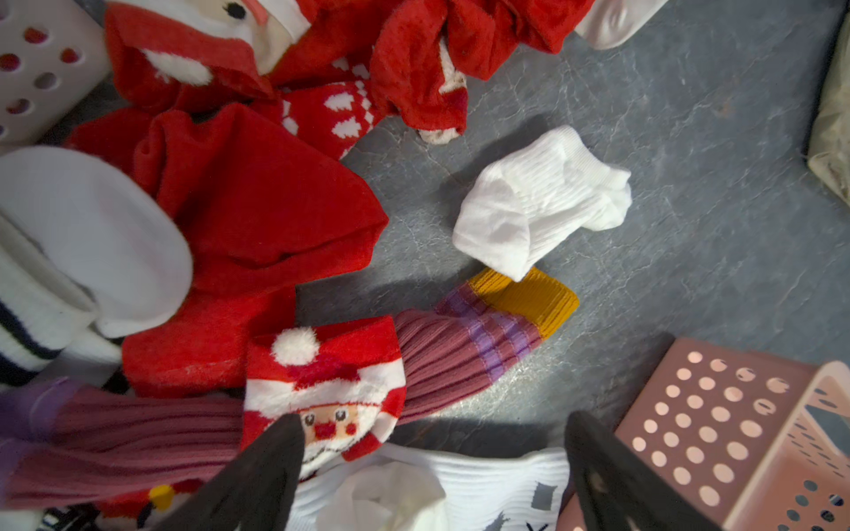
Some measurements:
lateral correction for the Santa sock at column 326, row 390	left
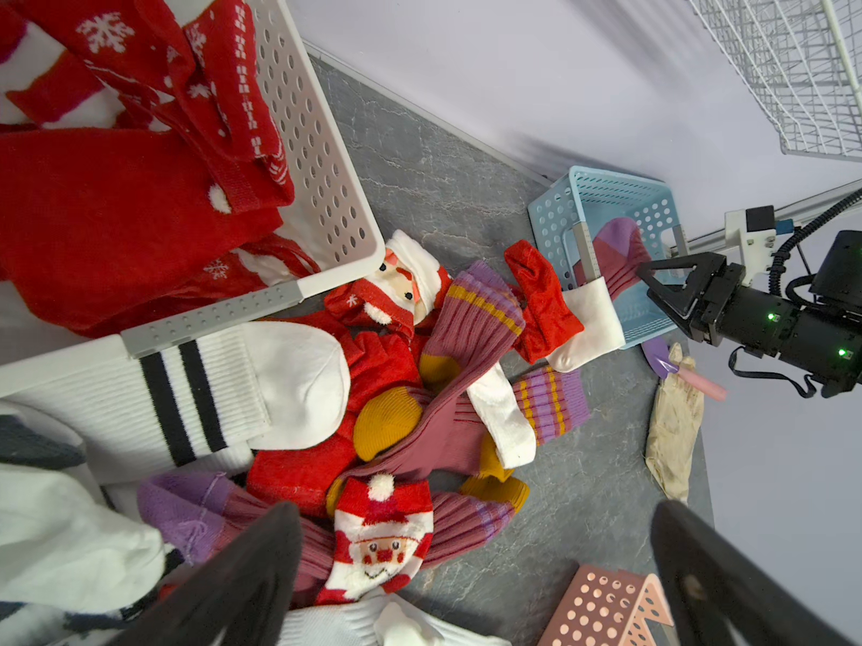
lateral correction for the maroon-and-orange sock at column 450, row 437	left
